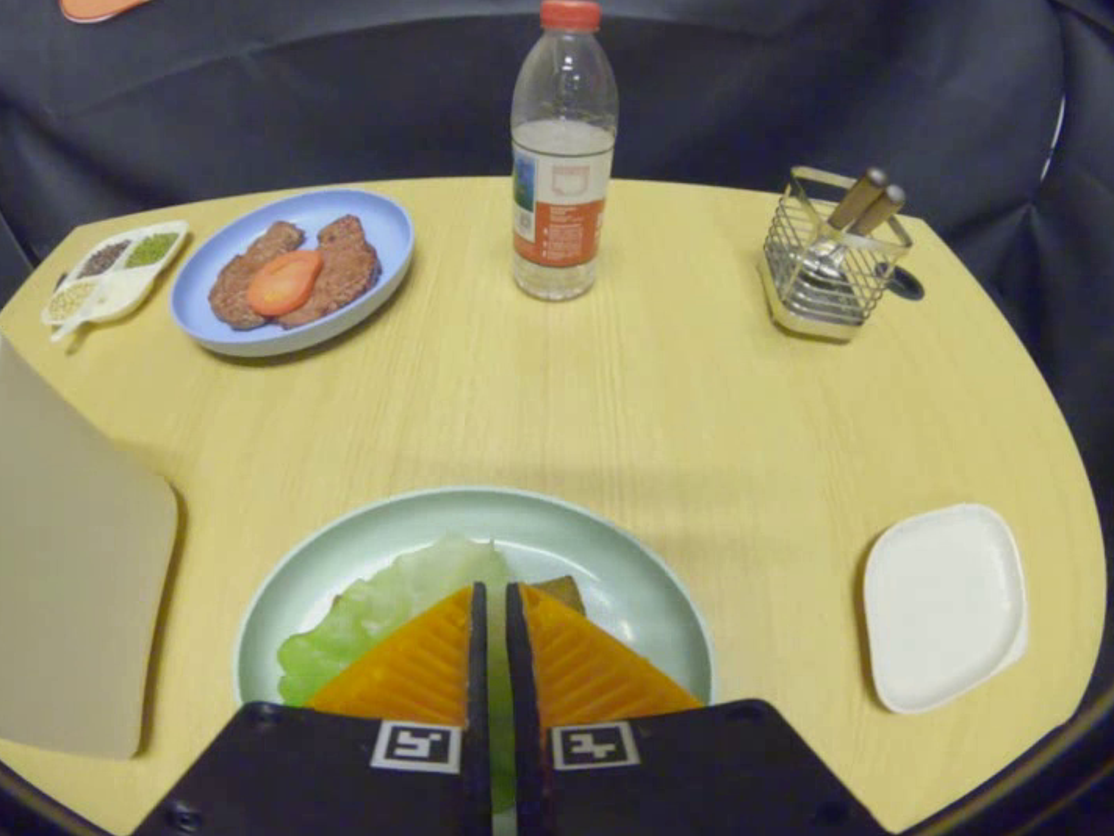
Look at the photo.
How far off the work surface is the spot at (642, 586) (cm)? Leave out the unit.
1.9
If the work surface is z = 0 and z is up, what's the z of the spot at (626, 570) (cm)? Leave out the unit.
1.9
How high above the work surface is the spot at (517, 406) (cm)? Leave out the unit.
0.0
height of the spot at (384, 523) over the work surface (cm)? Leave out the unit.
1.6
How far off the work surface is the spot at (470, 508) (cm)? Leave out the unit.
2.0
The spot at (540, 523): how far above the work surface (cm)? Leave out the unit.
2.0
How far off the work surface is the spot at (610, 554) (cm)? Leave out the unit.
2.1
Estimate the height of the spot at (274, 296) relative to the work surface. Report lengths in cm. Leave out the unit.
2.6
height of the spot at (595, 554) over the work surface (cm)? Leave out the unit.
1.7
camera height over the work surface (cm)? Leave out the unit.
24.6
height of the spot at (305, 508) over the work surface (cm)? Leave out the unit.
0.0
